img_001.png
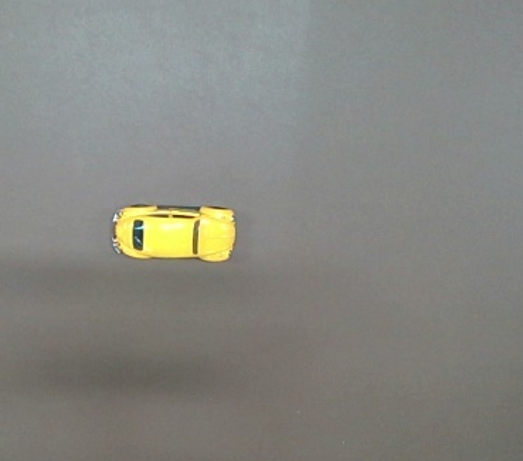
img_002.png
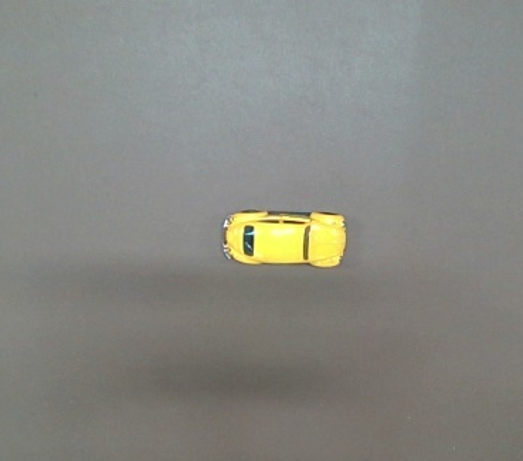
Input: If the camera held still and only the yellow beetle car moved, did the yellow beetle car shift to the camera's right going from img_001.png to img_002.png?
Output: yes
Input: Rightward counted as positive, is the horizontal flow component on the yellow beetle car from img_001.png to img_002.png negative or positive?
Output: positive
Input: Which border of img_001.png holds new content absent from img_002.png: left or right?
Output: right
